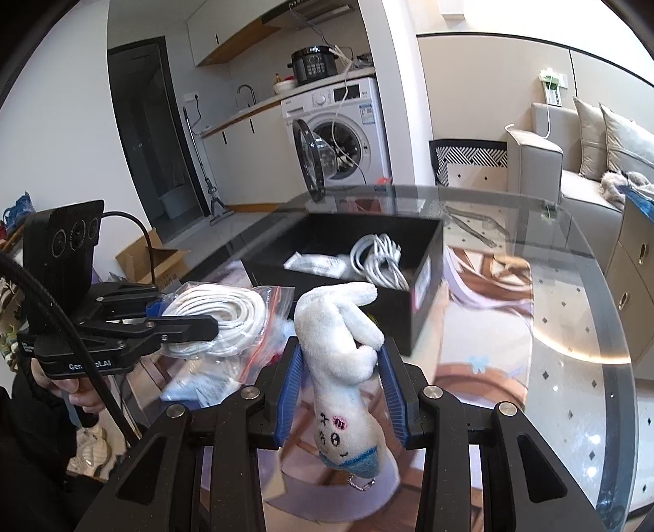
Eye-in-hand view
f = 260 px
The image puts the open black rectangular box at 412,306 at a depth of 0.169 meters.
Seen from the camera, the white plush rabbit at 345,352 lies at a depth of 0.099 meters.
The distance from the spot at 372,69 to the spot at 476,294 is 1.298 meters.
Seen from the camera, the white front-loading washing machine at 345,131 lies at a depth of 1.245 meters.
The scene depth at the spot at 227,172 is 2.118 meters.
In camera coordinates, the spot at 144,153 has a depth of 2.000 meters.
